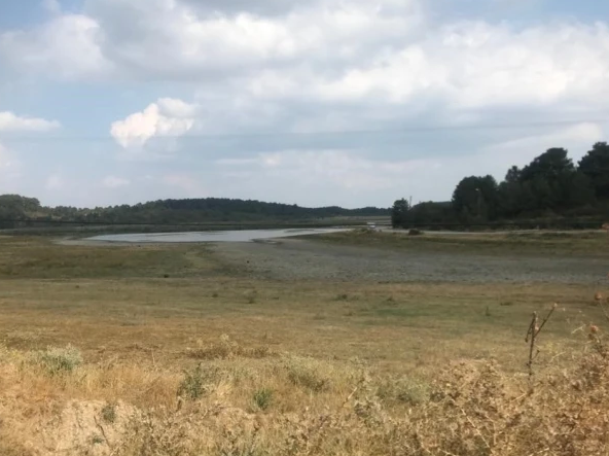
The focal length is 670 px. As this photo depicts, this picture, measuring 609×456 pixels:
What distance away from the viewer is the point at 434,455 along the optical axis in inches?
155

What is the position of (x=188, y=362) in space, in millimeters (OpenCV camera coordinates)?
(-1835, 2135, 10711)

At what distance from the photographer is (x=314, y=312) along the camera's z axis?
21548 mm

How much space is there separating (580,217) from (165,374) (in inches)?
2809

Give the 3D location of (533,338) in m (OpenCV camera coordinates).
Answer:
(1.73, 0.83, 5.14)

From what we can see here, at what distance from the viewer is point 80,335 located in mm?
14400

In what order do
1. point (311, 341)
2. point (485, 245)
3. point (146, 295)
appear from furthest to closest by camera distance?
point (485, 245) > point (146, 295) > point (311, 341)

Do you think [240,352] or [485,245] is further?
[485,245]

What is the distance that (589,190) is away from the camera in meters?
77.9

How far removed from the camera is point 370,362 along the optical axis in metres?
11.1

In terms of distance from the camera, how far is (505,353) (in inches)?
480

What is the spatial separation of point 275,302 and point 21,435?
20379mm

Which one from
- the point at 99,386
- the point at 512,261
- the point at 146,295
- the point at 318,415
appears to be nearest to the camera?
the point at 318,415

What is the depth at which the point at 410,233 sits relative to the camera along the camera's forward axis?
78210mm

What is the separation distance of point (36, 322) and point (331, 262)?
34.1 metres

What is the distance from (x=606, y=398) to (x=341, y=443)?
1751mm

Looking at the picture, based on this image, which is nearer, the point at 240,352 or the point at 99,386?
the point at 99,386

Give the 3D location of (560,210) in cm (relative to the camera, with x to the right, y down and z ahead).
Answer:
(3029, -207, 8010)

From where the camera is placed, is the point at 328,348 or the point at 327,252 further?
the point at 327,252

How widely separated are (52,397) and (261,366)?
4.15 metres

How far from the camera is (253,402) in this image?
6.56 metres

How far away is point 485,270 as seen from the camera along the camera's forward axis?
4057cm

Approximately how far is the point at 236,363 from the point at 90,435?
5.29 metres
